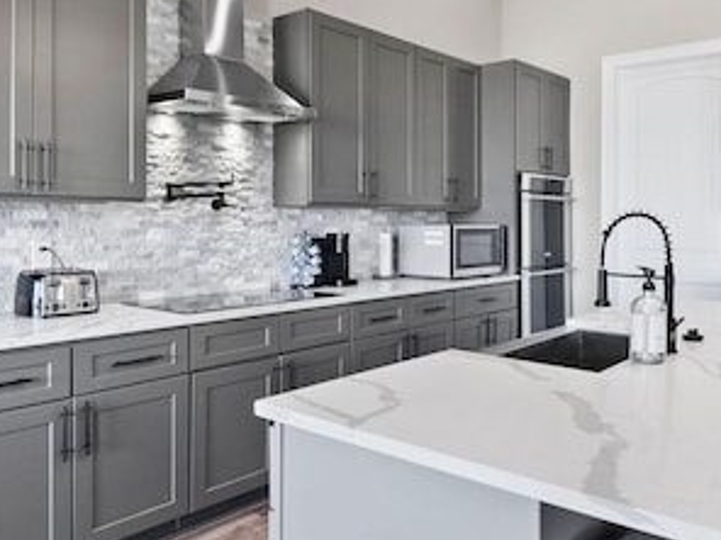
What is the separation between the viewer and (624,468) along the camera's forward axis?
112cm

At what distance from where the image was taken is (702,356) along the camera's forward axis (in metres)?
1.97

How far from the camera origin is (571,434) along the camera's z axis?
130 centimetres

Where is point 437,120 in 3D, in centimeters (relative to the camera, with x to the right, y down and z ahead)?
(51, -98, 453)

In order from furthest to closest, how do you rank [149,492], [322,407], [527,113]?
[527,113]
[149,492]
[322,407]

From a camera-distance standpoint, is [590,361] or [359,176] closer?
[590,361]

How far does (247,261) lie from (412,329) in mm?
966

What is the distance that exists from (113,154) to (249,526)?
1.63m

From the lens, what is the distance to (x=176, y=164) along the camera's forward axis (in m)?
3.51

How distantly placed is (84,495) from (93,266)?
1030 millimetres

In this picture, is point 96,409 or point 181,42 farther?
point 181,42

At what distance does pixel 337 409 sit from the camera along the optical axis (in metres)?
1.50

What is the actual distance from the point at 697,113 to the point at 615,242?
108cm

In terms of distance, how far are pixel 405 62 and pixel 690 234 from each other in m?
2.28

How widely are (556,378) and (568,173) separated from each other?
3.82 meters

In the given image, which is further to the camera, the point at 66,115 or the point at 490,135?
the point at 490,135

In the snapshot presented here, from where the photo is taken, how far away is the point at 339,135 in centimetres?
390

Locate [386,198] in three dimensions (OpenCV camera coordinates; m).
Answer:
(0.17, -0.43, 4.19)

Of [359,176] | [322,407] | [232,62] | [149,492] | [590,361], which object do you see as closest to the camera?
[322,407]

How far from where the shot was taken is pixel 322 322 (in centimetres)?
342

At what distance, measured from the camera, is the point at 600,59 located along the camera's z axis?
199 inches

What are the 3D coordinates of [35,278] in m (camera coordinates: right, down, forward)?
(-1.24, 0.02, 2.90)

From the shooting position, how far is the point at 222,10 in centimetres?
339
